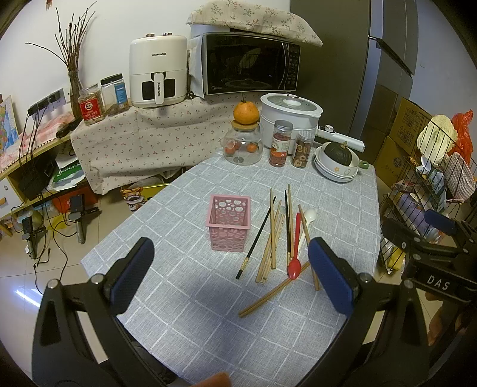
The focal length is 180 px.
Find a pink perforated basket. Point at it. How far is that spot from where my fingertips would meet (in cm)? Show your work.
Where the fingertips would meet: pixel (230, 235), depth ≈ 13.1 cm
Pink perforated basket: pixel (234, 211), depth ≈ 37.6 cm
Forward = object depth − fingertip depth = 37.6 − 13.1 = 24.5 cm
Right of the fingertips ≈ 0.9 cm
Down from the fingertips ≈ 1.4 cm
Straight-line distance = √(forward² + right² + down²) = √(24.5² + 0.9² + 1.4²) = 24.6 cm
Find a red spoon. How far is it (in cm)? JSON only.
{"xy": [295, 266], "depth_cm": 32.4}
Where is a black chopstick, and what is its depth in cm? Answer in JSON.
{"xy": [246, 261], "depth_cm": 35.1}
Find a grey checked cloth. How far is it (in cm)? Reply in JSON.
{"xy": [182, 312], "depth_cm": 26.9}
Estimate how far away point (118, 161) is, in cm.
63.8
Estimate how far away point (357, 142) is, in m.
0.551
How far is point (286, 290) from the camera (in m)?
0.305
